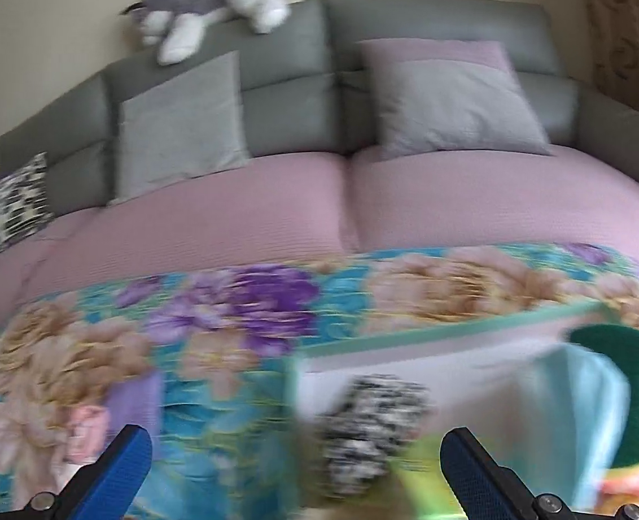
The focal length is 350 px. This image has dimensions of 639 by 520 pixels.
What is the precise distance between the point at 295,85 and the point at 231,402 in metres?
0.91

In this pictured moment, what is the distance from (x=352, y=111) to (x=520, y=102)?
450 millimetres

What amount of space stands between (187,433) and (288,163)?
672mm

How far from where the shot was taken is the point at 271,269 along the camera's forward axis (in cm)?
41.8

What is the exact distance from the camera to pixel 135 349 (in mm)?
333

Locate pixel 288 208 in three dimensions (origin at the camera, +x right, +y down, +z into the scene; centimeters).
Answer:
(-5.1, -8.6, 57.5)

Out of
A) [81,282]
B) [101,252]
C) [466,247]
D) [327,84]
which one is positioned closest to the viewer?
[466,247]

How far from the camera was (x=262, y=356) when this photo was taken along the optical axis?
0.980 feet

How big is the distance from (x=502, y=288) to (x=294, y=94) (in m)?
0.80

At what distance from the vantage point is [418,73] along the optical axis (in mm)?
711

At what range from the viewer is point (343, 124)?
0.93 meters

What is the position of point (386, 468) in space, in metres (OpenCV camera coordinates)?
(0.038, 0.108, 0.158)

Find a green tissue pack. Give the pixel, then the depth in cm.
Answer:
[433, 486], 14.2 cm

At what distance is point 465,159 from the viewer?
646mm

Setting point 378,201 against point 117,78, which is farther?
point 117,78

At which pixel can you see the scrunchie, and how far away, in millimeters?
(372, 429), 169 millimeters

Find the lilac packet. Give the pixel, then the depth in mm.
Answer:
(134, 408), 245 mm

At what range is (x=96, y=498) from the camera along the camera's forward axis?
0.06 meters

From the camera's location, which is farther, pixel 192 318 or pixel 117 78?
pixel 117 78

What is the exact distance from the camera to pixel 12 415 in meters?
0.26

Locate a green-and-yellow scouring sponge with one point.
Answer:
(626, 379)

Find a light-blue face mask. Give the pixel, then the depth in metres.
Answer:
[580,412], 0.119 metres
